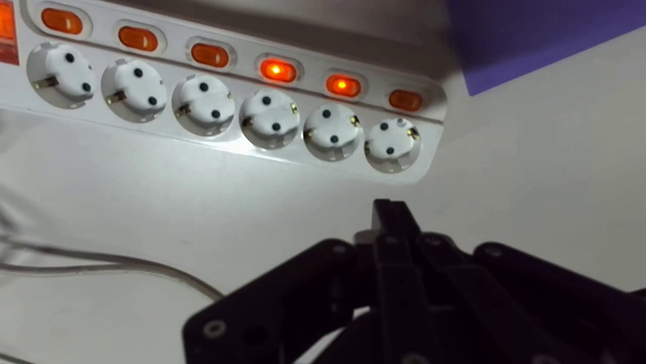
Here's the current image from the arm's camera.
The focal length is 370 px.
Looking at this photo, what's the depth of the white table seen at (x=534, y=192)? Measure in cm. Round it. -> 32 cm
What distance separates the extension adapter seen at (x=236, y=84) from the camera? Measure in cm. Round it. -> 24 cm
i need the depth for pixel (x=504, y=249)
Measure in cm. Round it. -> 12 cm
What is the distance between the camera and pixel (x=557, y=339)? Measure in cm. Round it. -> 8 cm
Any idea how far pixel (x=204, y=68) is from the extension adapter seen at (x=236, y=84)? Measure in cm. Round it. -> 2 cm
Depth to pixel (x=41, y=64), please. Measure in cm. Round it. -> 23 cm
Pixel (x=128, y=159) is how far from the camera? Measure in cm. Round it. -> 28 cm
